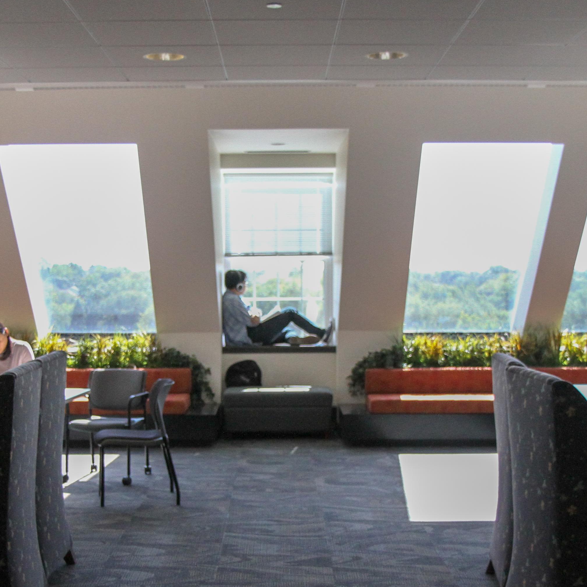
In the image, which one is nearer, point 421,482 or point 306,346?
point 421,482

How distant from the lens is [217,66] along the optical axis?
6.14 m

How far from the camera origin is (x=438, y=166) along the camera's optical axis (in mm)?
9190

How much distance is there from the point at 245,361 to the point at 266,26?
4.59m

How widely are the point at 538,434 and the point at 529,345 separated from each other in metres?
5.83

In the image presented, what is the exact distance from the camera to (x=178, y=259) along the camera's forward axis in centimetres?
847

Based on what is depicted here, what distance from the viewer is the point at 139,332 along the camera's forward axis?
933cm

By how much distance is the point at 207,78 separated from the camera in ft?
21.2

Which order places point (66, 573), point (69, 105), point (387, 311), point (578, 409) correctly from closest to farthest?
point (578, 409) → point (66, 573) → point (69, 105) → point (387, 311)

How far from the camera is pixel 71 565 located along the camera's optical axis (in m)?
4.71

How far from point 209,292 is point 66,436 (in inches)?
87.7

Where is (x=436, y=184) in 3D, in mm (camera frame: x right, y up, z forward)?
(1582, 1208, 9263)

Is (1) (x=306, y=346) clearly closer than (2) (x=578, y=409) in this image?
No

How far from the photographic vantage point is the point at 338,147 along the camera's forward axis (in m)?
8.83

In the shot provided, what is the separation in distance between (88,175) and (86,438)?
113 inches

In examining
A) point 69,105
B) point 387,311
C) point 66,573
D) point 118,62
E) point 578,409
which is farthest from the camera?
point 387,311

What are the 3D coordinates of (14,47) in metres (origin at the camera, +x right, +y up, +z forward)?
(-1.87, 1.65, 5.56)

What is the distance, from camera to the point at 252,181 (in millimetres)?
9415

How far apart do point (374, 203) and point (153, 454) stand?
126 inches

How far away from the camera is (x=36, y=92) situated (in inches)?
290

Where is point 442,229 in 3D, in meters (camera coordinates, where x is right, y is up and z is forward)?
(1.69, 0.73, 9.46)

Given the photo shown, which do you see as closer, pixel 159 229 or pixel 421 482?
pixel 421 482

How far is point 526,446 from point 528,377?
0.30 m
